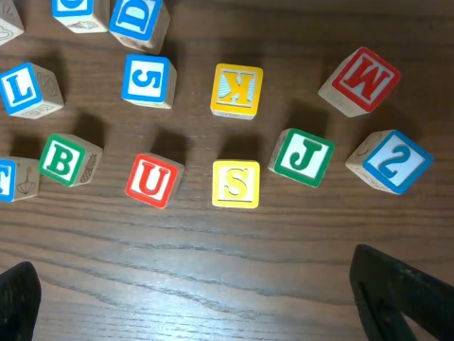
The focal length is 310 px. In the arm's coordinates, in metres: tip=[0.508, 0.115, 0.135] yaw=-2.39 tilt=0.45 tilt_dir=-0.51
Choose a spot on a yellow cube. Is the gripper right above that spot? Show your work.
Yellow cube: pixel (235, 193)
Spot straight below the gripper: (212, 215)
Error right in the image ≈ 0.017 m
Error up in the image ≈ 0.020 m
Image right, in the arm's axes = (cos(yaw), sin(yaw)) = (cos(-2.39), sin(-2.39)) = (-0.731, -0.683)
Image up, in the arm's axes = (-sin(yaw), cos(yaw)) = (0.683, -0.731)
Move = error right * image right + error up * image up = 0.017 * (-0.731, -0.683) + 0.020 * (0.683, -0.731) = (0.001, -0.026) m
New position = tip + move = (0.508, 0.115) + (0.001, -0.026) = (0.509, 0.089) m
Length of the move = sqrt(0.001^2 + (-0.026)^2) = 0.026 m
Lined up (within 0.02 m)? 0.026 >= 0.02, so no
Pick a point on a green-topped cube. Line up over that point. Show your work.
Green-topped cube: pixel (303, 152)
Spot straight below the gripper: (212, 215)
Error right in the image ≈ 0.058 m
Error up in the image ≈ 0.046 m
Image right, in the arm's axes = (cos(yaw), sin(yaw)) = (cos(-2.39), sin(-2.39)) = (-0.731, -0.683)
Image up, in the arm's axes = (-sin(yaw), cos(yaw)) = (0.683, -0.731)
Move = error right * image right + error up * image up = 0.058 * (-0.731, -0.683) + 0.046 * (0.683, -0.731) = (-0.011, -0.073) m
New position = tip + move = (0.508, 0.115) + (-0.011, -0.073) = (0.497, 0.042) m
Length of the move = sqrt((-0.011)^2 + (-0.073)^2) = 0.074 m
Lined up before moving (within 0.02 m)? 0.074 >= 0.02, so no
